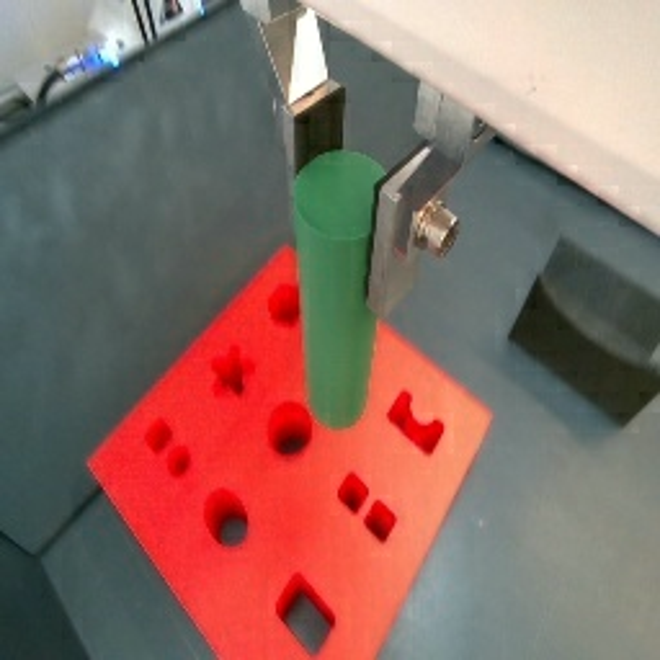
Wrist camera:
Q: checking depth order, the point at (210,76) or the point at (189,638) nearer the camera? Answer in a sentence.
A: The point at (189,638) sits closer.
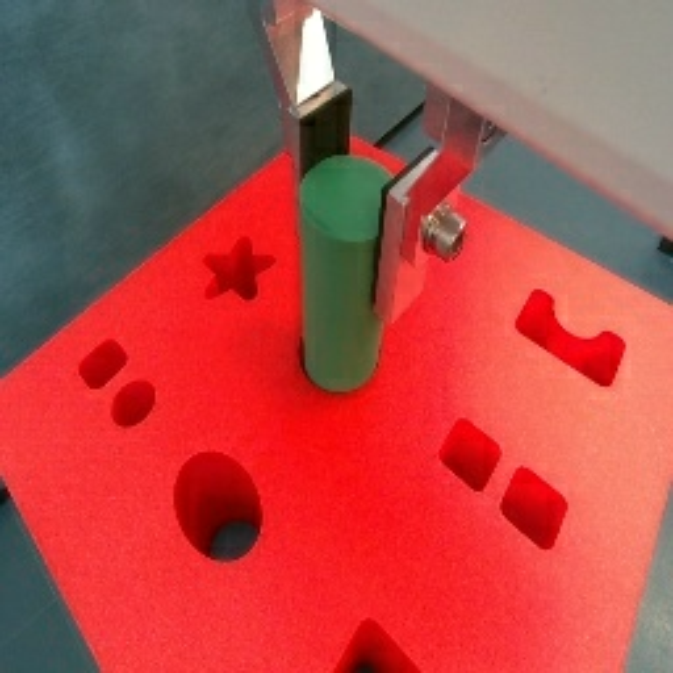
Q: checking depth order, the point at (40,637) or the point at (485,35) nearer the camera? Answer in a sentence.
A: The point at (485,35) sits closer.
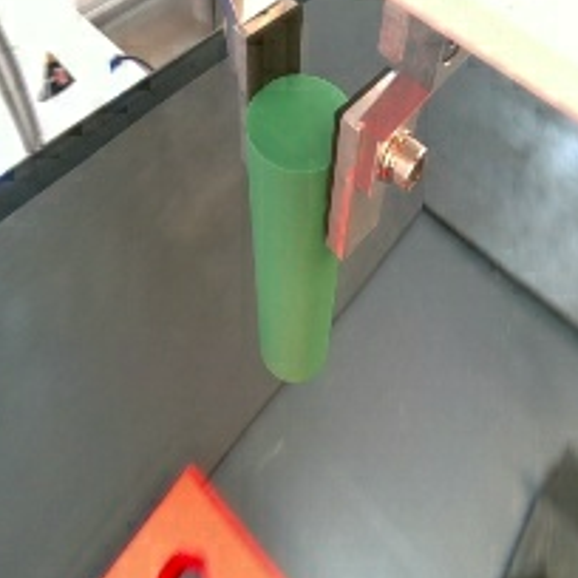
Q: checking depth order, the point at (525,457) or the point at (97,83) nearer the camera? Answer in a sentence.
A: The point at (525,457) sits closer.
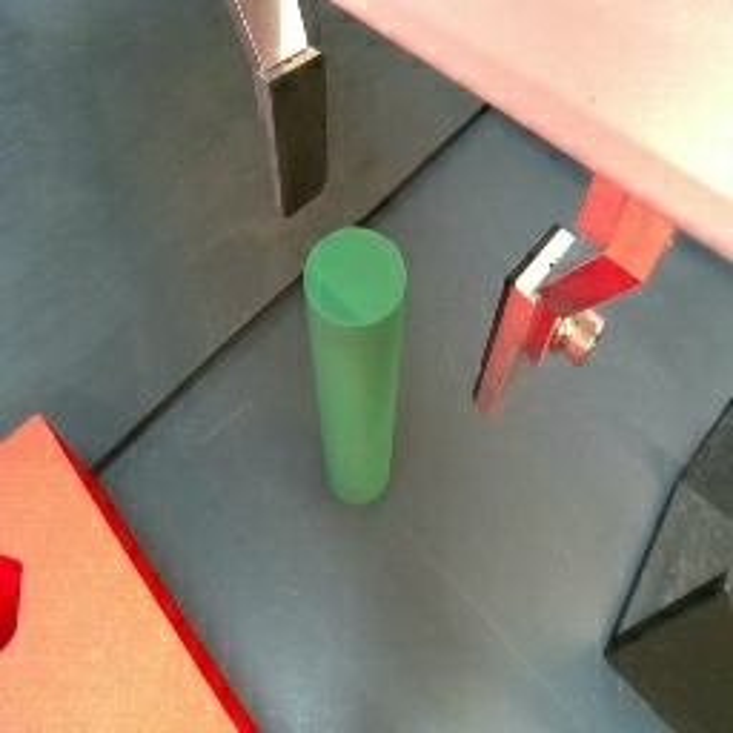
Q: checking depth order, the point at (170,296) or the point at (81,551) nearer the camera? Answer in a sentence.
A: The point at (81,551) sits closer.
